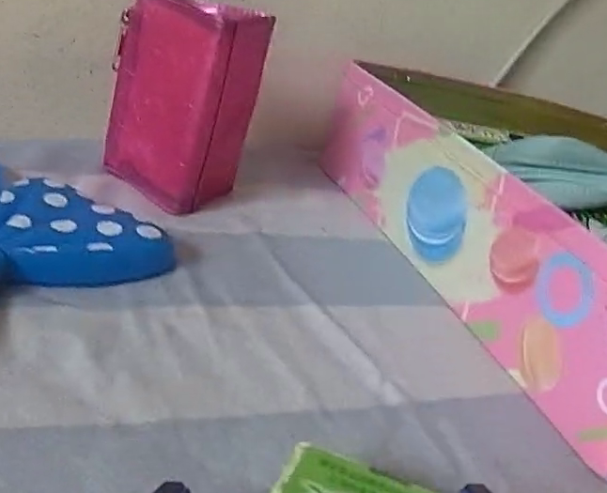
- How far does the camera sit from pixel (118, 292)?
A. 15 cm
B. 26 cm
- B
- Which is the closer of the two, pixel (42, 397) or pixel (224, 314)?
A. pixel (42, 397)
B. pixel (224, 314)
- A
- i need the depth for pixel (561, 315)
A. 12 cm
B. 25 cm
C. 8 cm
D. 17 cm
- B
